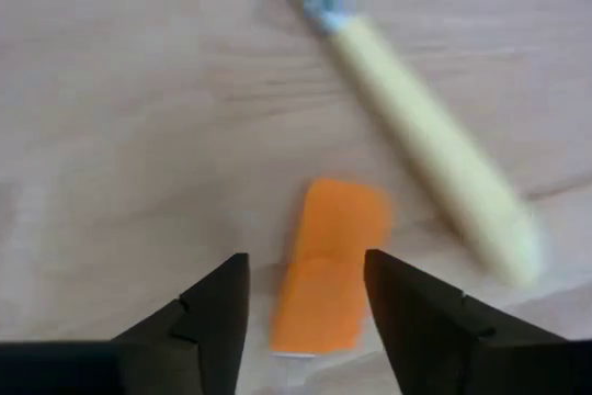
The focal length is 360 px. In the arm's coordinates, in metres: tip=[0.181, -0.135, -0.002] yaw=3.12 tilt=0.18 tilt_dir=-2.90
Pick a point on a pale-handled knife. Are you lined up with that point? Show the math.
Pale-handled knife: pixel (433, 143)
Spot straight below the gripper: (299, 253)
Gap right in the image: about 0.041 m
Gap up in the image: about 0.035 m
Image right, in the arm's axes = (cos(yaw), sin(yaw)) = (cos(3.12), sin(3.12)) = (-1.000, 0.022)
Image up, in the arm's axes = (-sin(yaw), cos(yaw)) = (-0.022, -1.000)
Move = gap right * image right + gap up * image up = 0.041 * (-1.000, 0.022) + 0.035 * (-0.022, -1.000) = (-0.042, -0.034) m
Target = tip + move = (0.181, -0.135) + (-0.042, -0.034) = (0.139, -0.169) m
Length of the move = sqrt((-0.042)^2 + (-0.034)^2) = 0.054 m
Lined up (within 0.02 m)? 0.054 >= 0.02, so no
